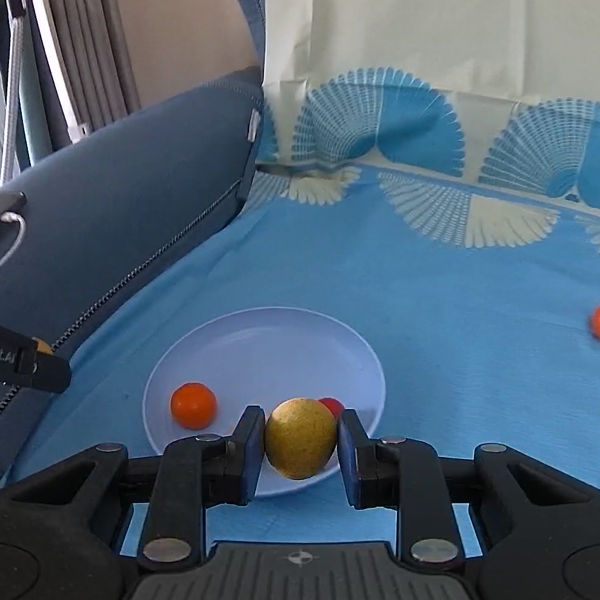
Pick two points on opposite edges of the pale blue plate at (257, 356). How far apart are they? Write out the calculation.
Actual span ≈ 19.4 cm
Edge pixels: (146, 384), (381, 366)
Span in pixels = √((381 - 146)² + (384 - 366)²) = 236 px
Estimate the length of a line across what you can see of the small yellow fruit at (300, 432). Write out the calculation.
Actual span ≈ 2.3 cm
Edge pixels: (300, 398), (300, 479)
Span in pixels = 479 - 398 = 81 px
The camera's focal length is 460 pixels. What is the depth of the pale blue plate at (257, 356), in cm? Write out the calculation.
Distance = focal length × actual span / span in pixels = 460 × 19.4 / 236 = 37.8 cm
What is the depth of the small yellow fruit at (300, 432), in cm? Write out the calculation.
Distance = focal length × actual span / span in pixels = 460 × 2.3 / 81 = 13.1 cm
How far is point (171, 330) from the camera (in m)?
0.451
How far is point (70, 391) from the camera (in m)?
0.393
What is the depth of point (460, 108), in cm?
54.5
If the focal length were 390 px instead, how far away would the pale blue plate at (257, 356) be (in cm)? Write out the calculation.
Distance = focal length × actual span / span in pixels = 390 × 19.4 / 236 = 32.1 cm
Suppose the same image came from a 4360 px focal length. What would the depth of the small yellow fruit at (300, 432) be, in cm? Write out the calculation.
Distance = focal length × actual span / span in pixels = 4360 × 2.3 / 81 = 123.8 cm
